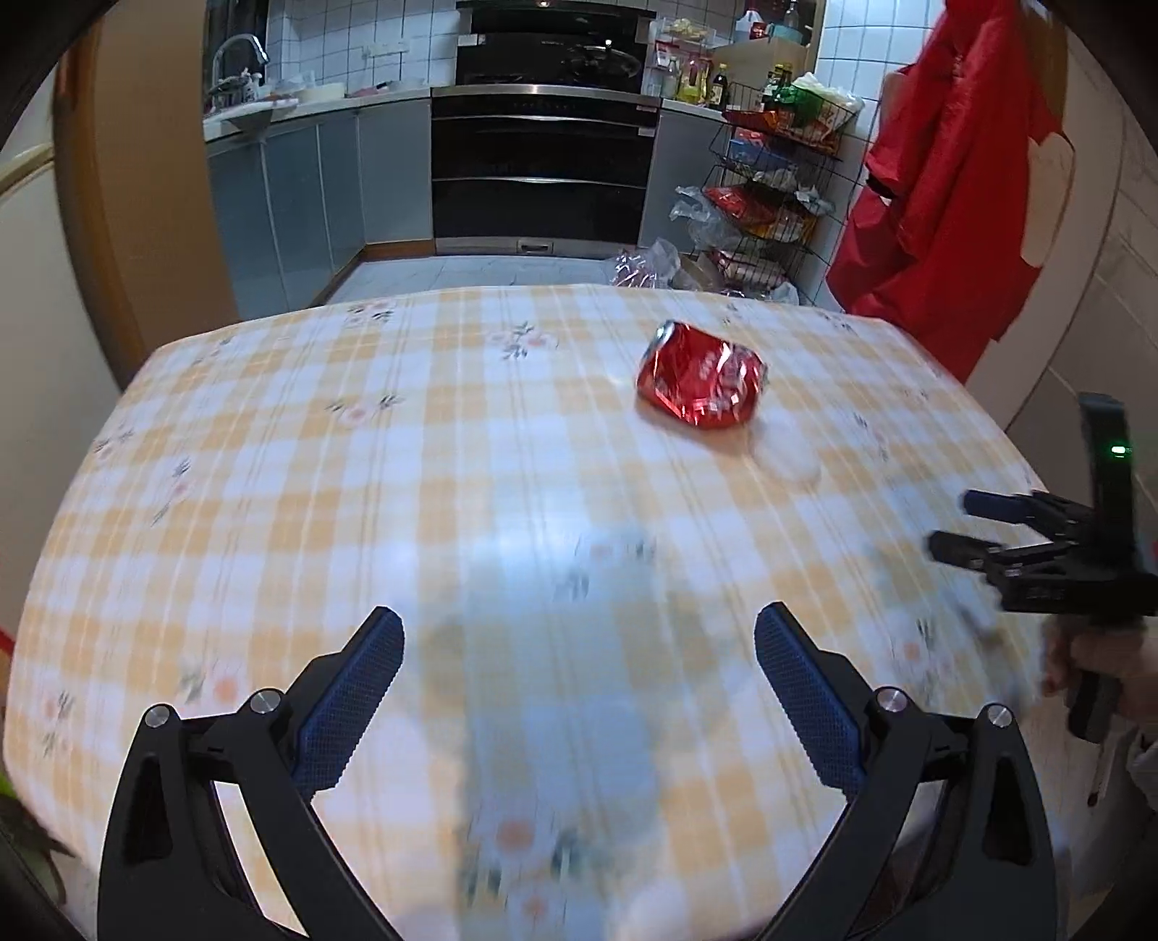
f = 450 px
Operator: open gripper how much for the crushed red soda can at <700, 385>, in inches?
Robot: Around 3.7 inches.
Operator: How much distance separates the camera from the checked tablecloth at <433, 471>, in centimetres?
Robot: Around 29.0 centimetres.
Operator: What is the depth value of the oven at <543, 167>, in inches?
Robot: Around 59.2 inches.
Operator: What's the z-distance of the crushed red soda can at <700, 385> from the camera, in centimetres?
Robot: Around 33.6 centimetres.
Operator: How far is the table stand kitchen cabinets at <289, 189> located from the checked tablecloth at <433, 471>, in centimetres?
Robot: Around 133.2 centimetres.
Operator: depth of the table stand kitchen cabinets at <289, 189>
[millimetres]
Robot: Around 922 millimetres.
